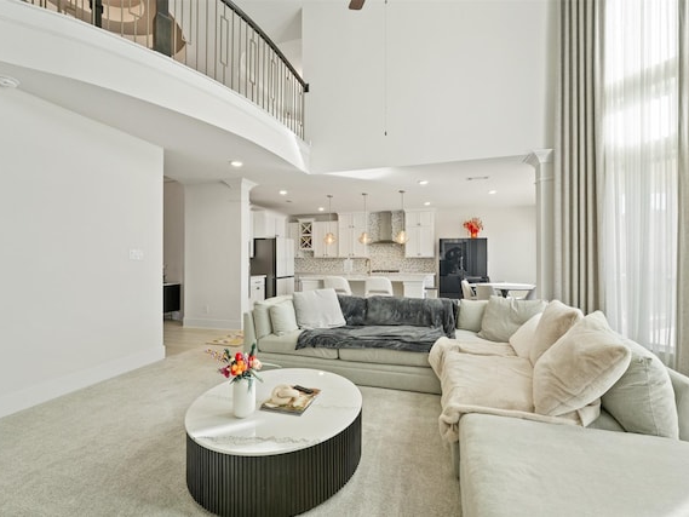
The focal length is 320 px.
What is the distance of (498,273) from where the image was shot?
25.5 feet

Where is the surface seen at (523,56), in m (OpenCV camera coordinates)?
(2.28, -2.57, 4.02)

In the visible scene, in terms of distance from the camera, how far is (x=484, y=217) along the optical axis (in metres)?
7.90

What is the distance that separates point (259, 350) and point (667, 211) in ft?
13.6

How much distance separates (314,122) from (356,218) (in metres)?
3.55

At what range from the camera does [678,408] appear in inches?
56.6

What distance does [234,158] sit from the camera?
170 inches

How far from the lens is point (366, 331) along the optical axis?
11.1 feet

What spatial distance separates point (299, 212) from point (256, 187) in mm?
2913

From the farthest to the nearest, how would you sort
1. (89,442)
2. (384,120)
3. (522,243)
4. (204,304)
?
(522,243) > (204,304) > (384,120) > (89,442)

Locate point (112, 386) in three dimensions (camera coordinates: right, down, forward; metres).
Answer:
(-2.22, 1.23, 3.14)

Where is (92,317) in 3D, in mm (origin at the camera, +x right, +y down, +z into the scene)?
(-2516, 594, 3284)

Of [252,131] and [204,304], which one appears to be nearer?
[252,131]

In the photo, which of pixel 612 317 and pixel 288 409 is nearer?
pixel 288 409

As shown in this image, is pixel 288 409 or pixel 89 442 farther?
pixel 89 442

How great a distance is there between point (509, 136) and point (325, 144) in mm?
2539

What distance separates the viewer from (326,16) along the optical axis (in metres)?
4.90

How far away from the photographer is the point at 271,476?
4.66 ft

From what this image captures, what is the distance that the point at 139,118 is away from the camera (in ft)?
10.4

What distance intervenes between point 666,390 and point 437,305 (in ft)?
7.45

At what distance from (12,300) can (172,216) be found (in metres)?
4.23

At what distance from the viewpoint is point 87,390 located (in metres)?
3.06

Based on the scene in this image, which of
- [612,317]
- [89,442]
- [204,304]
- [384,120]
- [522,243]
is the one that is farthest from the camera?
[522,243]
